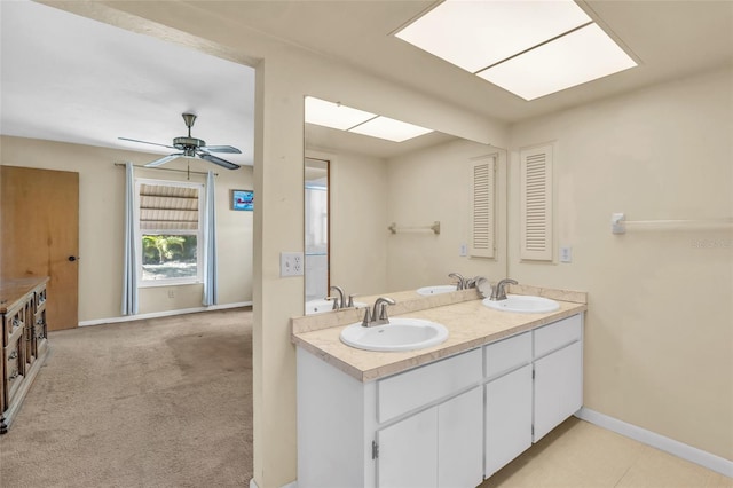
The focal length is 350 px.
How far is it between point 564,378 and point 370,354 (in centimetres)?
156

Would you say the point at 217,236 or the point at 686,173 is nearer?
the point at 686,173

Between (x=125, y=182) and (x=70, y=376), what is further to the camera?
(x=125, y=182)

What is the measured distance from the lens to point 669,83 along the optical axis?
2.06 metres

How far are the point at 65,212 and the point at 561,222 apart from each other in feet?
18.9

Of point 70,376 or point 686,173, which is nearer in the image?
point 686,173

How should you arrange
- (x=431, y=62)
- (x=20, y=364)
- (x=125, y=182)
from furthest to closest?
(x=125, y=182) > (x=20, y=364) > (x=431, y=62)

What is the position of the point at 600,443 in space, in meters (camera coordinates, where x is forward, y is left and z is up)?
(2.19, -1.46, -1.25)

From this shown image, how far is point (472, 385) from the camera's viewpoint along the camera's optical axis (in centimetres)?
163

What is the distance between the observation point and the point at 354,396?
4.28ft

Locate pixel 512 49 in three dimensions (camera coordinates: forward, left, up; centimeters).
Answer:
(177, -73, 98)

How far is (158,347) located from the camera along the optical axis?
3.97 m

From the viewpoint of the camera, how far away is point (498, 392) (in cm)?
177

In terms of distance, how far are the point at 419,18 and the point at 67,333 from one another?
541 cm

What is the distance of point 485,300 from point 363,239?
3.44 feet

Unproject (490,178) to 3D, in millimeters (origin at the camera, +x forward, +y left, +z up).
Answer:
(2760, -978, 518)

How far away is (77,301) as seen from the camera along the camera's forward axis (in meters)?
4.71

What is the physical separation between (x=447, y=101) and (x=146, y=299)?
5.24m

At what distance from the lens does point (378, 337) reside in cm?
179

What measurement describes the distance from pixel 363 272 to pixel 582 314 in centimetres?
158

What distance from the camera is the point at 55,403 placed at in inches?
104

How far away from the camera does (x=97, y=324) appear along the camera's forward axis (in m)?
4.89

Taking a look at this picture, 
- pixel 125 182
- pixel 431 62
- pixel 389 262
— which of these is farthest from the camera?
pixel 125 182
